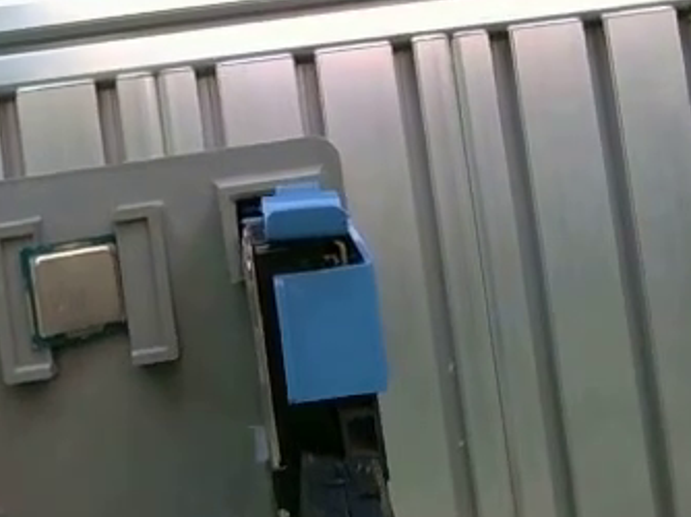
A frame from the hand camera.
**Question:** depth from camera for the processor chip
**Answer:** 11.9 inches

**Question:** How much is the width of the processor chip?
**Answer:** 1.3 inches

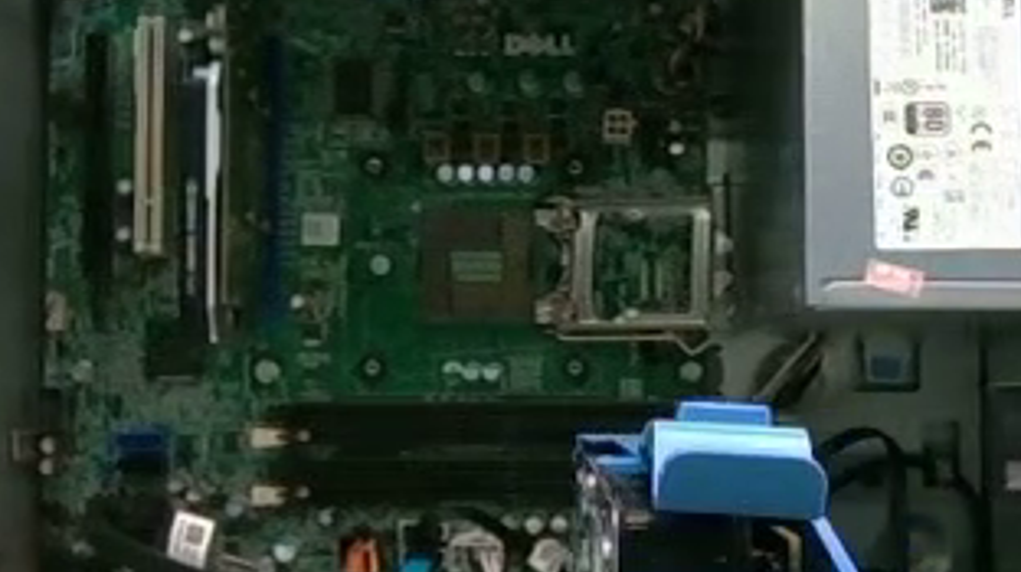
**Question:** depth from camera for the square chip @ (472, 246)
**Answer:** 18.8 inches

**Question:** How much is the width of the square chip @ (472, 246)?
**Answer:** 1.6 inches

